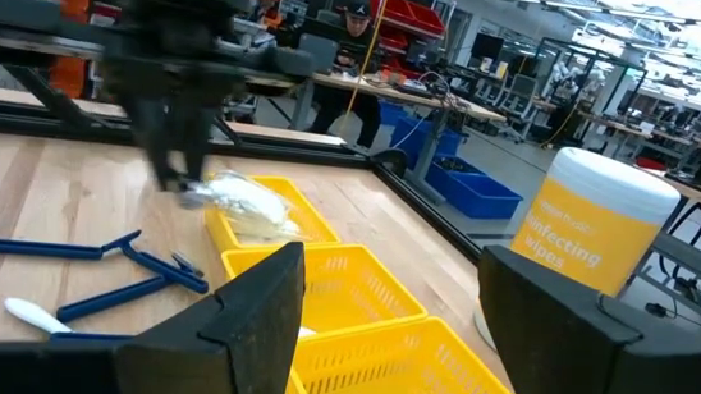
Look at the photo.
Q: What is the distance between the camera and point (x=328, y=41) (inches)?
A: 91.7 in
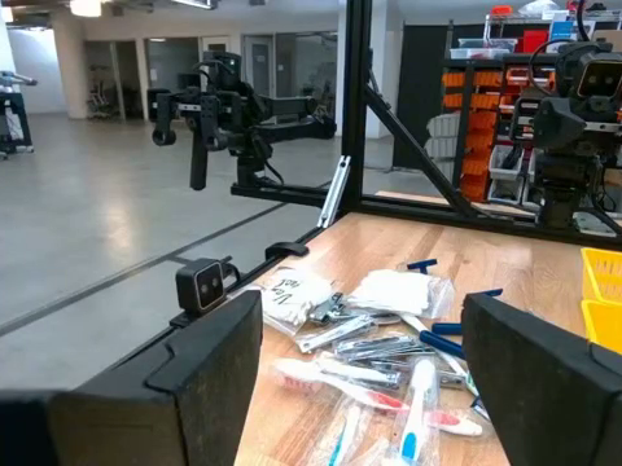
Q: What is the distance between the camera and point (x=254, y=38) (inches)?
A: 181.1 in
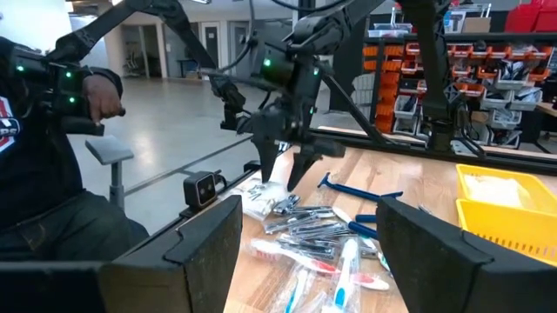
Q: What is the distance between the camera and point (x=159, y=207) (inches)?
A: 77.9 in
